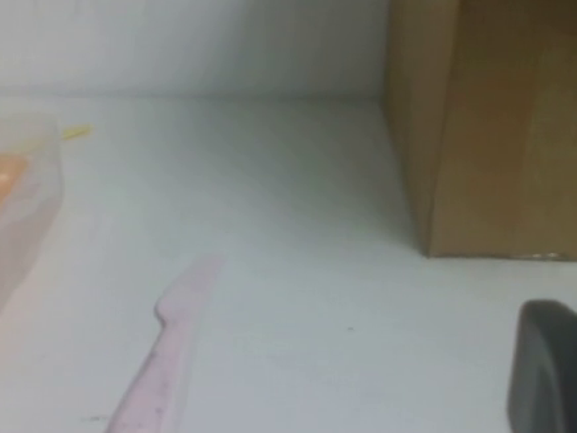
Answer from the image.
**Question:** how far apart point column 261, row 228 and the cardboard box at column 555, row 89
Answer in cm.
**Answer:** 20.7 centimetres

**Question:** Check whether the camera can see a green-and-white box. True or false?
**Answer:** false

